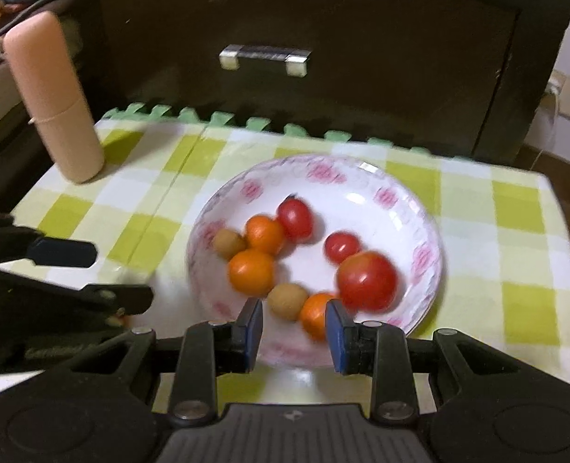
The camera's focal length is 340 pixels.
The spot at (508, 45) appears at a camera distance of twenty-three centimetres.
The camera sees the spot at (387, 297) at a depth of twenty-one centimetres.
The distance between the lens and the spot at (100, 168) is thirty-five centimetres.
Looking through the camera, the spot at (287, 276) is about twenty-six centimetres away.
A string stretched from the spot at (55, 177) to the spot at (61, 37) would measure eighteen centimetres.
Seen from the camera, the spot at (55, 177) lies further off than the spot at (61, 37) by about twelve centimetres.
